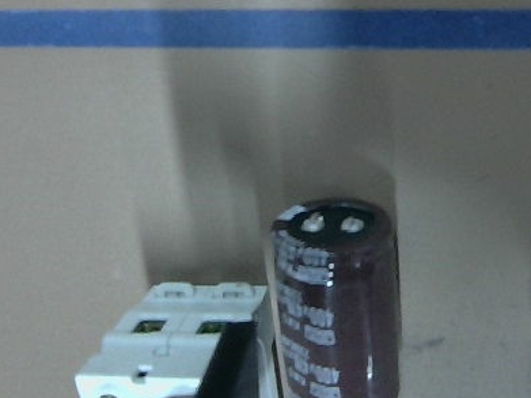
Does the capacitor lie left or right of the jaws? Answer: From what I can see, left.
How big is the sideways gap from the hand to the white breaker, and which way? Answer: About 2.3 in to the left.
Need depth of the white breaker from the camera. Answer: The camera is 6.3 in from the white breaker.
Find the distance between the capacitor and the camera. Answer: It's roughly 6.4 in from the lens.
